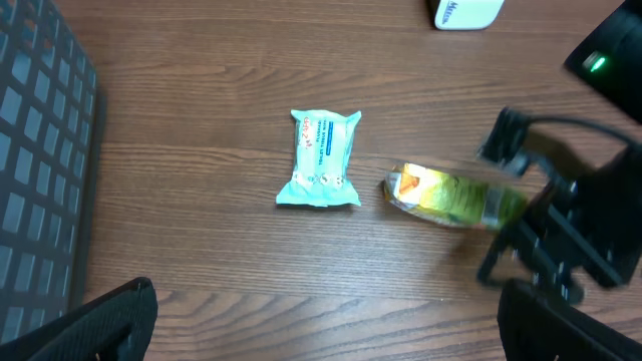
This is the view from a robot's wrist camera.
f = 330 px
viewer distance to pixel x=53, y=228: 26.3 centimeters.
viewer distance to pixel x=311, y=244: 34.3 centimeters.
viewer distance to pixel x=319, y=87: 42.4 centimeters.
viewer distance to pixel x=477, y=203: 31.5 centimeters.
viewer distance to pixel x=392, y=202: 33.2 centimeters.
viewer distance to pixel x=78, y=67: 32.4 centimeters.
